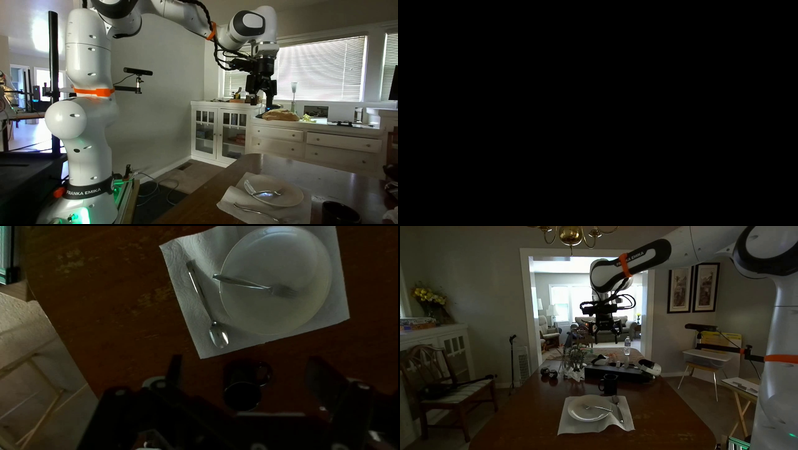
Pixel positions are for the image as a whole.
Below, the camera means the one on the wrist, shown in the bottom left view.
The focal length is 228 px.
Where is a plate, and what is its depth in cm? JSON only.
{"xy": [273, 314], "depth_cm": 50.1}
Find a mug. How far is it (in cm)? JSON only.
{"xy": [243, 395], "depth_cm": 51.9}
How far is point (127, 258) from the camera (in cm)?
48.9
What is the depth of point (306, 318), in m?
0.485
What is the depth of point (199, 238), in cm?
44.4
